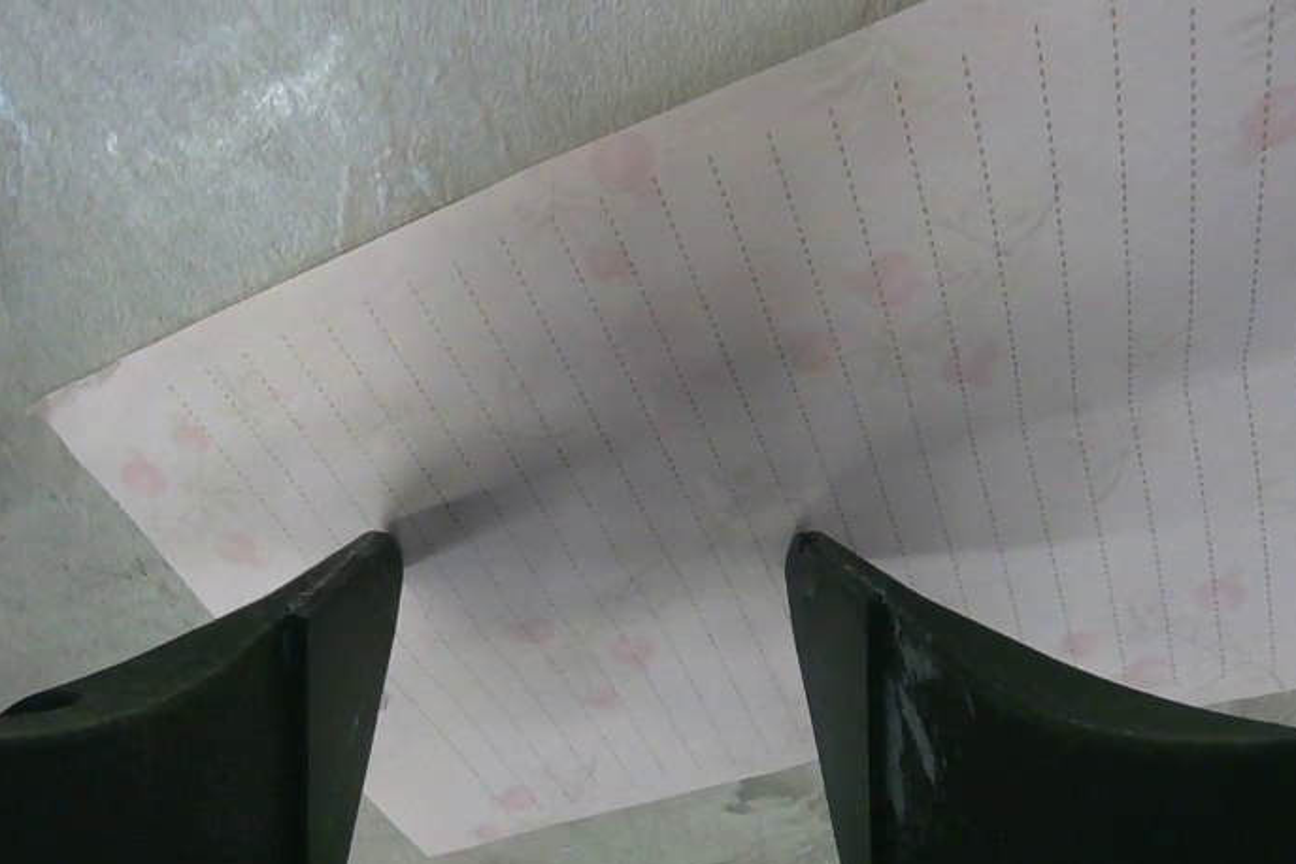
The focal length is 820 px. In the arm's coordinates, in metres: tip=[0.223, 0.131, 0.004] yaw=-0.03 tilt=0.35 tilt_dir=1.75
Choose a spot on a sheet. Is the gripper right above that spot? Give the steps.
Sheet: pixel (936, 306)
Spot straight below the gripper: (592, 587)
Error right in the image ≈ 0.051 m
Error up in the image ≈ 0.057 m
Image right, in the arm's axes = (cos(yaw), sin(yaw)) = (cos(-0.03), sin(-0.03)) = (1.000, -0.030)
Image up, in the arm's axes = (-sin(yaw), cos(yaw)) = (0.030, 1.000)
Move = error right * image right + error up * image up = 0.051 * (1.000, -0.030) + 0.057 * (0.030, 1.000) = (0.053, 0.055) m
Target = tip + move = (0.223, 0.131) + (0.053, 0.055) = (0.276, 0.186) m
Distance to move = sqrt(0.053^2 + 0.055^2) = 0.076 m
Lined up (within 0.02 m)? 0.076 >= 0.02, so no
